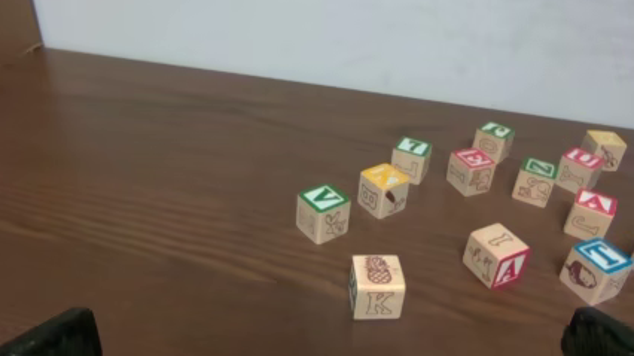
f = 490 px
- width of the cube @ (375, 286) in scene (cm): 3.5
